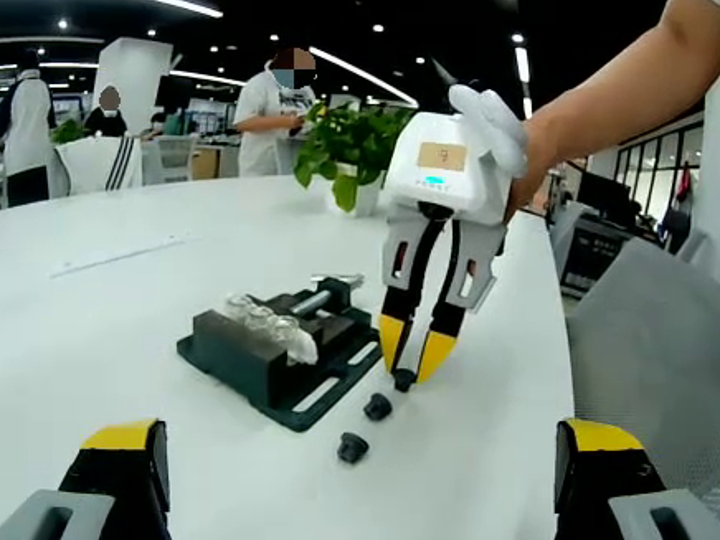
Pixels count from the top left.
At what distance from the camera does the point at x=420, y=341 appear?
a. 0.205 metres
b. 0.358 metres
b
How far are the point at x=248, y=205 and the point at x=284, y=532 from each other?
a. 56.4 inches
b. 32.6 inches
b
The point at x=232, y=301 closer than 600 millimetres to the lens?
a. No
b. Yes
b
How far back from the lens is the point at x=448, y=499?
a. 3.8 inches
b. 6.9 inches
b
